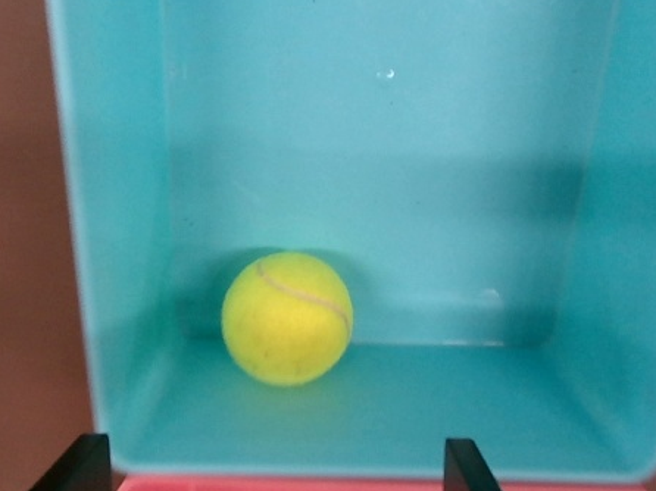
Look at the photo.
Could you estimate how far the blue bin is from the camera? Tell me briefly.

The depth is 22.4 cm.

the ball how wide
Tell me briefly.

Best guess: 6.5 cm.

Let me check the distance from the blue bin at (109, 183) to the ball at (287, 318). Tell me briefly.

I get 9.9 cm.

